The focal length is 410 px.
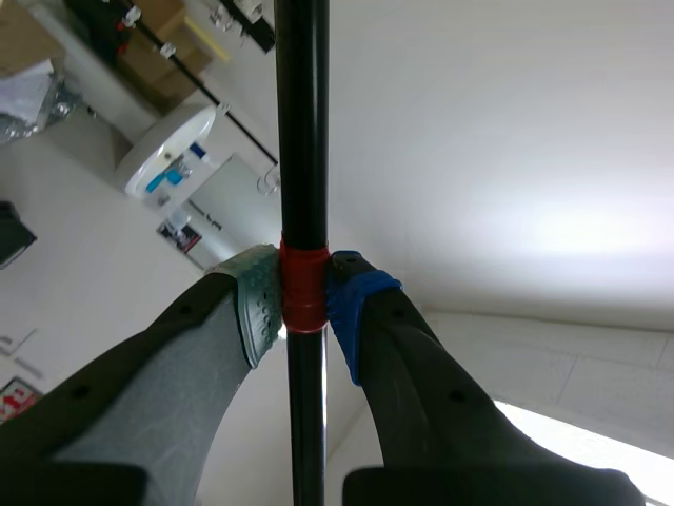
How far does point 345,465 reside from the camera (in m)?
2.364

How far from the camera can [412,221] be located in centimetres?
220.4

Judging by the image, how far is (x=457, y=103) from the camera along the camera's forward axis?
146.1 centimetres

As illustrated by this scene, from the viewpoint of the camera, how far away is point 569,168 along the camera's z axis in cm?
138.1

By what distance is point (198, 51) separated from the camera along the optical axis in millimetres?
2093

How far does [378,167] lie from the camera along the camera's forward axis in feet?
6.645

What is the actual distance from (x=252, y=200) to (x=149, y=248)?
64.4 cm

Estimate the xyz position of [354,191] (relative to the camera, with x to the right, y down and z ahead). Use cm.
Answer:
(6.1, -33.3, 232.9)

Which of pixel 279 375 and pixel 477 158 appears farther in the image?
pixel 279 375

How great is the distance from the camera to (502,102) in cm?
134.9

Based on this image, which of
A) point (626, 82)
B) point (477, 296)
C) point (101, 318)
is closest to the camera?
point (626, 82)

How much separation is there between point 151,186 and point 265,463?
167.4 cm

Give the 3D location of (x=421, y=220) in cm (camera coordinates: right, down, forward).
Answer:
(40.7, -15.4, 214.6)

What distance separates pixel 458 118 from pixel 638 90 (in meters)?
0.561

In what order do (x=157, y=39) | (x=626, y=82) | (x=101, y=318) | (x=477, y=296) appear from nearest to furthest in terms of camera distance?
(x=626, y=82) < (x=157, y=39) < (x=101, y=318) < (x=477, y=296)

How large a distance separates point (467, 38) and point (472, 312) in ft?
5.565

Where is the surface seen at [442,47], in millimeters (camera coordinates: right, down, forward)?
(324, -660, 1332)

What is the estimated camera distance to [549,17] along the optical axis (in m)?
1.084

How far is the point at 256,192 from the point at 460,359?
1545 mm

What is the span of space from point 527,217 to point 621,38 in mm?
756

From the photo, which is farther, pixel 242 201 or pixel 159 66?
pixel 242 201

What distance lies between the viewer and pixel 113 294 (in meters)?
2.055

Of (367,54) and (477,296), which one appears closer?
(367,54)
